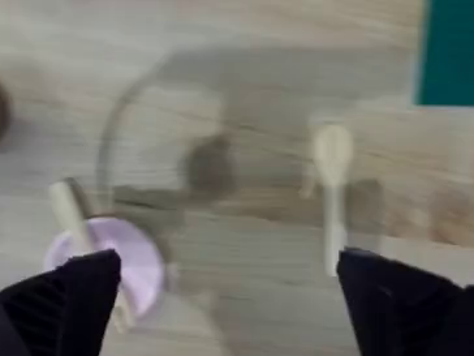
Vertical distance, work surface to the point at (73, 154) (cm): 0.0
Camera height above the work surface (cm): 33.4
